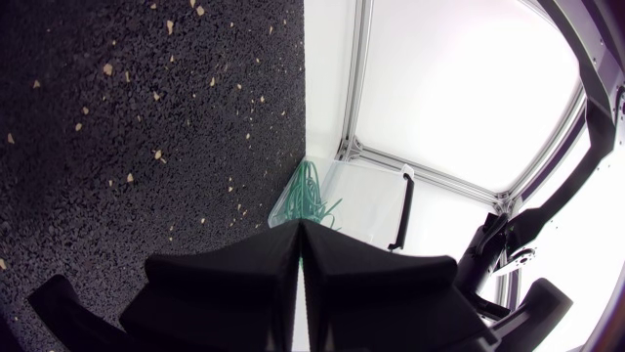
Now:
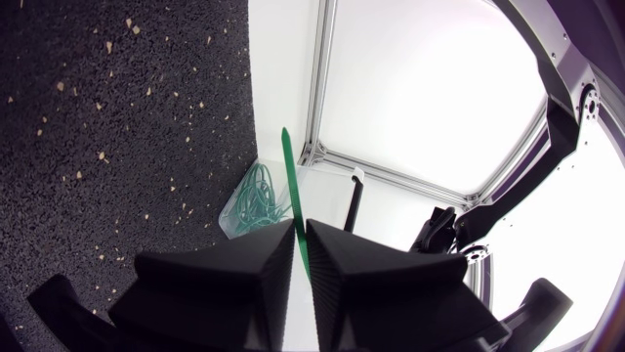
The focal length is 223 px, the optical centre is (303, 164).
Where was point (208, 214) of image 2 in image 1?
[259, 214]
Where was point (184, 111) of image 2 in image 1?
[246, 106]
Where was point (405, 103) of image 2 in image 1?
[441, 99]
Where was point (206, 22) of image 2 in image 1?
[268, 11]
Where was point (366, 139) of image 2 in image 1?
[402, 135]
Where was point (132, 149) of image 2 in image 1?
[192, 146]
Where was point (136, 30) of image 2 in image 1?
[200, 11]
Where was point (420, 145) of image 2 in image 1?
[455, 142]
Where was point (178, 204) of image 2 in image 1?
[234, 205]
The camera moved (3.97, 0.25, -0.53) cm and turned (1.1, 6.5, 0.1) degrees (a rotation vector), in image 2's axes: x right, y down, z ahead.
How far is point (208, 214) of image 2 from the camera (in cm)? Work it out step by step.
In image 1: (259, 214)
Lens distortion: too large to triangulate
Depth ≈ 27.0 cm
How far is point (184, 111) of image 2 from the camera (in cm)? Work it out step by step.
In image 1: (246, 106)
Lens distortion: too large to triangulate
Depth ≈ 17.4 cm
